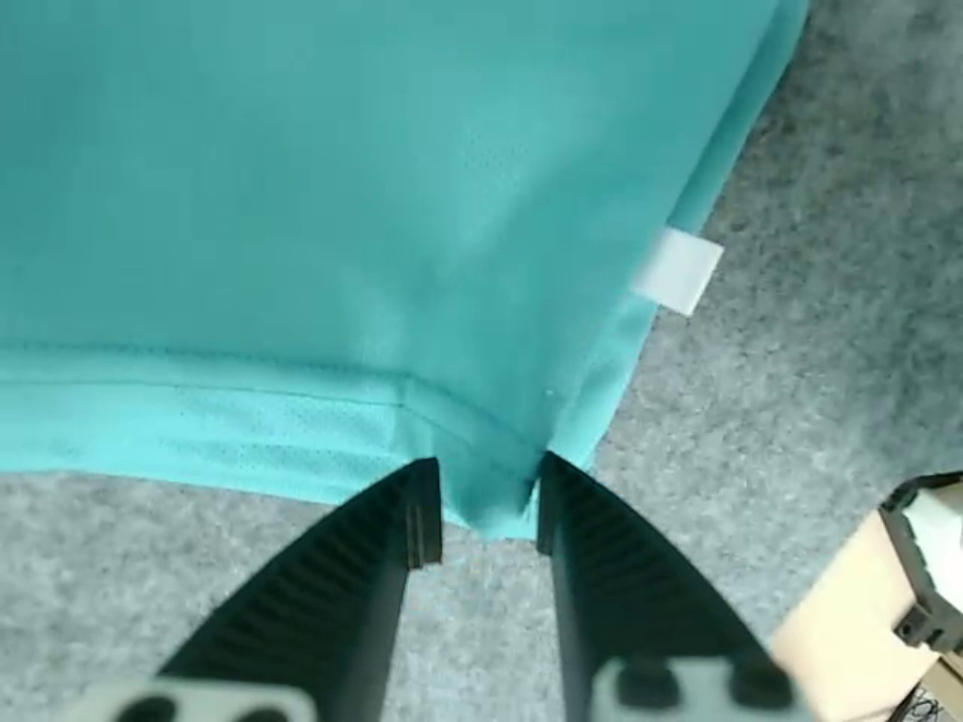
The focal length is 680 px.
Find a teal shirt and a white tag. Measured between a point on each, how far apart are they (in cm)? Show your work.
Teal shirt: pixel (300, 226), depth ~ 12.0 cm
White tag: pixel (676, 274), depth ~ 13.0 cm
Offset in the image plane ~ 7.0 cm
Depth offset = 13.0 - 12.0 = 1.0 cm
Total distance = sqrt(offset in the image plane**2 + depth offset**2) = sqrt(7.0**2 + 1.0**2) = 7.1 cm
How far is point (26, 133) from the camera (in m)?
0.113
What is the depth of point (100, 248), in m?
0.117
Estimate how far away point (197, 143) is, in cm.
11.4
